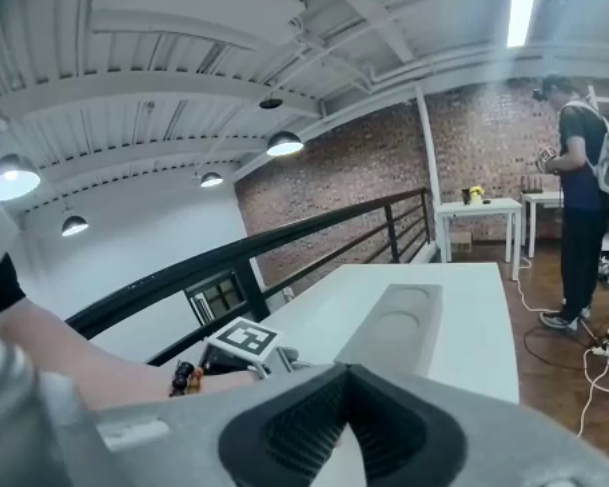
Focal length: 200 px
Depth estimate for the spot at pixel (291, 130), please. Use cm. 391.4 centimetres
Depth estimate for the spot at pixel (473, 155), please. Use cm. 196.3 centimetres
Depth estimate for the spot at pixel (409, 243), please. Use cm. 198.4 centimetres
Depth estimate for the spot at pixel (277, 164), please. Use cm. 449.4 centimetres
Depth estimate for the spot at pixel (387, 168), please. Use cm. 285.5 centimetres
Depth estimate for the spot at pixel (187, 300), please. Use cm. 472.7 centimetres
